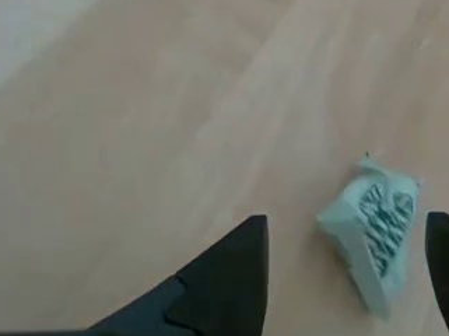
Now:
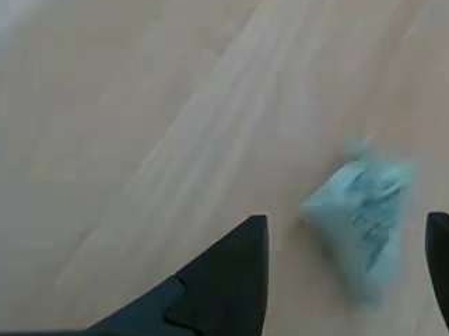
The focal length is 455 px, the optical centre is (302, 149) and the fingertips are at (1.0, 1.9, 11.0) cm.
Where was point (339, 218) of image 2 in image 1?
[352, 229]
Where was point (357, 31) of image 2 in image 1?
[370, 49]
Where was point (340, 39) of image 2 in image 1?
[354, 57]
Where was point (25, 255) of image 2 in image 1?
[54, 260]
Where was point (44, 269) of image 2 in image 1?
[69, 273]
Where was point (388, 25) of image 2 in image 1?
[399, 43]
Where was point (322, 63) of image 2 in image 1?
[337, 80]
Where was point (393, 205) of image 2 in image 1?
[404, 216]
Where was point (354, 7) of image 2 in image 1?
[368, 26]
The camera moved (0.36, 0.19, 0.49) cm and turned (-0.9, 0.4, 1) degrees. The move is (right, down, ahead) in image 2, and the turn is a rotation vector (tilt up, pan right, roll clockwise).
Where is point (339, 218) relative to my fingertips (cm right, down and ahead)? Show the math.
Match in image 1: (352, 229)
Lens distortion: small
Without the rotation = (352, 229) rotated by (0.9, -0.4, -1) degrees = (350, 221)
Disparity in x = 350 − 339 = 11 px
Pixels from centre = 350 − 302 = 48 px
Depth = (focal length × move right − pixels from centre × move ahead) ÷ disparity = (455 × 0.36 − 48 × 0.49) ÷ 11 = (163.8 − 23.52) ÷ 11 = 140.28 ÷ 11 = 12.8 cm
Right of the camera = (x − centre x) × depth ÷ focal length = (339 − 302) × 12.8 ÷ 455 = 1.0 cm
Down from the camera = (y − centre y) × depth ÷ focal length = (218 − 149) × 12.8 ÷ 455 = 1.9 cm
From the fingertips = (right, down, depth) − fingertips = (1.0, 1.9, 12.8) − (1.0, 1.9, 11.0) = (0.0, 0.0, 1.8) cm
Between the fingers? no
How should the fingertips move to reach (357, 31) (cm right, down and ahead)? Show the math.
Match in image 1: (370, 49)
Lens distortion: small
Without the rotation = (370, 49) rotated by (0.9, -0.4, -1) degrees = (365, 40)
Disparity in y = 40 − 31 = 9 px, too small to triangulate
Estimated depth ≈ 16.1 cm
Right of the camera = (x − centre x) × depth ÷ focal length = (357 − 302) × 16.1 ÷ 455 = 1.9 cm
Down from the camera = (y − centre y) × depth ÷ focal length = (31 − 149) × 16.1 ÷ 455 = -4.2 cm
From the fingertips = (right, down, depth) − fingertips = (1.9, -4.2, 16.1) − (1.0, 1.9, 11.0) = (0.9, -6.1, 5.1) cm
Between the fingers? no
